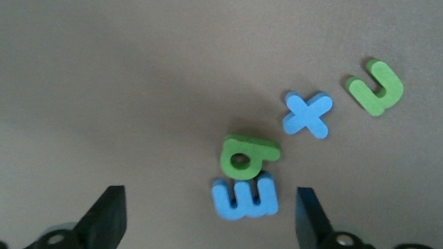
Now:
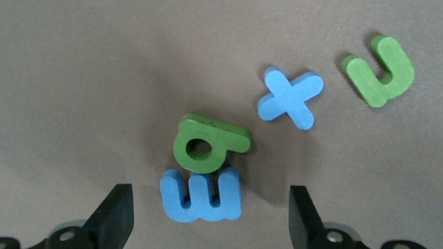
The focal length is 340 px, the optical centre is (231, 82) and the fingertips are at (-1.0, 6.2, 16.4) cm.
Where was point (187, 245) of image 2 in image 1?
[237, 238]
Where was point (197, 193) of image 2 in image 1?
[242, 196]
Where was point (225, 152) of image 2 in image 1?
[261, 161]
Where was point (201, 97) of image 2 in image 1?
[238, 120]
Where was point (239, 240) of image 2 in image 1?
[279, 231]
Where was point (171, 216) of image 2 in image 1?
[222, 216]
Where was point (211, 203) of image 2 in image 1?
[254, 203]
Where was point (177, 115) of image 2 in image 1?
[221, 136]
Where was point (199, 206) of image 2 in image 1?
[244, 206]
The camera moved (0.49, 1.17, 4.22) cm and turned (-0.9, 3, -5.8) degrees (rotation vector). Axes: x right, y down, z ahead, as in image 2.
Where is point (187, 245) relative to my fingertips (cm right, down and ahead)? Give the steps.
In image 1: (237, 238)
Lens distortion: small
Without the rotation = (237, 238) rotated by (0.9, -3, 5.8) degrees = (204, 231)
Shift in x = 204 − 187 = 17 px
Pixels from centre = 204 − 231 = -27 px
Depth = (focal length × move right − pixels from centre × move ahead) / shift = (340 × 0.49 − (-27) × 4.22) / 17 = (166.6 − (-113.94)) / 17 = 280.54 / 17 = 16.5 cm
Right of the camera = (x − centre x) × depth / focal length = (187 − 231) × 16.5 / 340 = -2.1 cm
Down from the camera = (y − centre y) × depth / focal length = (245 − 82) × 16.5 / 340 = 7.9 cm
From the fingertips = (right, down, depth) − fingertips = (-2.1, 7.9, 16.5) − (-1.0, 6.2, 16.4) = (-1.1, 1.7, 0.1) cm
Is that point where the fingertips would close? maybe
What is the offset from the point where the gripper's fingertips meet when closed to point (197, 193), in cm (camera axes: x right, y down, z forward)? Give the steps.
In image 1: (242, 196)
Lens distortion: small
Without the rotation = (242, 196) rotated by (0.9, -3, 5.8) degrees = (213, 190)
Shift in x = 213 − 197 = 16 px
Pixels from centre = 213 − 231 = -18 px
Depth = (focal length × move right − pixels from centre × move ahead) / shift = (340 × 0.49 − (-18) × 4.22) / 16 = (166.6 − (-75.96)) / 16 = 242.56 / 16 = 15.2 cm
Right of the camera = (x − centre x) × depth / focal length = (197 − 231) × 15.2 / 340 = -1.5 cm
Down from the camera = (y − centre y) × depth / focal length = (193 − 82) × 15.2 / 340 = 5.0 cm
From the fingertips = (right, down, depth) − fingertips = (-1.5, 5.0, 15.2) − (-1.0, 6.2, 16.4) = (-0.5, -1.2, -1.2) cm
Is that point where the fingertips would close? maybe
